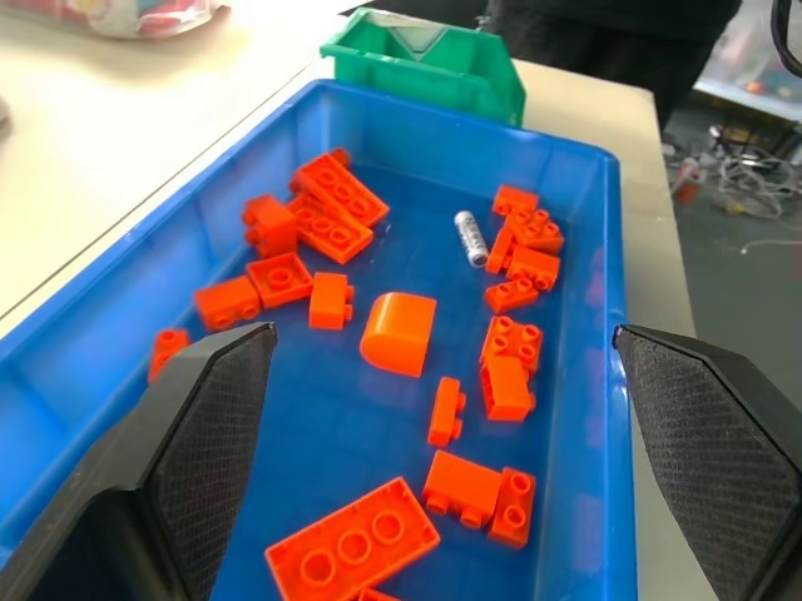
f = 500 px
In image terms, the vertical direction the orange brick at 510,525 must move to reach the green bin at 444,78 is up.
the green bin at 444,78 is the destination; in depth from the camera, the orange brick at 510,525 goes farther
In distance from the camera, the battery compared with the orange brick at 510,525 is farther.
